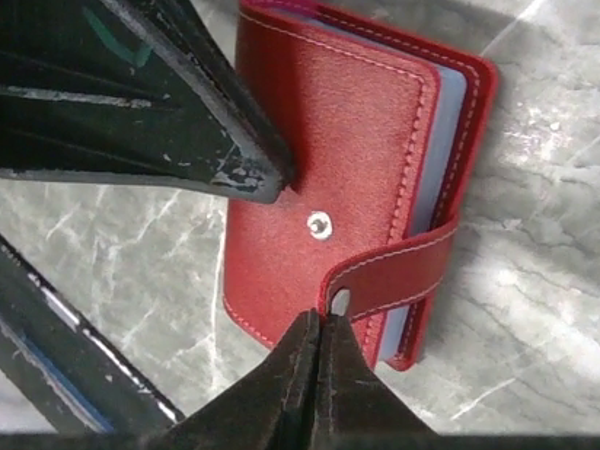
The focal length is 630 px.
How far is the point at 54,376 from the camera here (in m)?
0.403

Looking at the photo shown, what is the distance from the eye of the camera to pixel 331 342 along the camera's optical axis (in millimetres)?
121

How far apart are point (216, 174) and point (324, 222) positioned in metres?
0.032

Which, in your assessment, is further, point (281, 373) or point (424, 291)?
point (424, 291)

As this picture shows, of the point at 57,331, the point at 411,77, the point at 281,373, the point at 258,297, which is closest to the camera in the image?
the point at 281,373

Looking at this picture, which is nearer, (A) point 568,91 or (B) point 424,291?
(A) point 568,91

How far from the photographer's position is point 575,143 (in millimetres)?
150

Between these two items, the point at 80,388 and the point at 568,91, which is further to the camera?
the point at 80,388

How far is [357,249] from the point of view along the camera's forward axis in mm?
171

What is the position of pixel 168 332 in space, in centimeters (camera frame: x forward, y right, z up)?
(30.4, -6.2, -5.1)

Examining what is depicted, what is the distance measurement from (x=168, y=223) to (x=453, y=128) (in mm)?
154

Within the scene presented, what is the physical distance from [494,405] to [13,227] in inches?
11.65

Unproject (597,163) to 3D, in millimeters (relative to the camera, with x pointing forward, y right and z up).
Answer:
(148, 72, 15)

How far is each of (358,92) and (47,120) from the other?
0.077 m

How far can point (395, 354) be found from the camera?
192 millimetres

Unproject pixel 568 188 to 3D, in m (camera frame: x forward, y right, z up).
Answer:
(0.154, 0.068, 0.009)

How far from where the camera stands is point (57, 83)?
5.91 inches

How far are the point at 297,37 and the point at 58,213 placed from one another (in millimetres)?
217

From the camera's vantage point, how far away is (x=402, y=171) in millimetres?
154

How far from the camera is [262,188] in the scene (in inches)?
6.80

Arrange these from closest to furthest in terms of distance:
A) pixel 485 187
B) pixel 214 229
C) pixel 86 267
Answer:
1. pixel 485 187
2. pixel 214 229
3. pixel 86 267

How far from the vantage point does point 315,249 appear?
0.594 feet

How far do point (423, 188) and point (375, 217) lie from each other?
0.016m
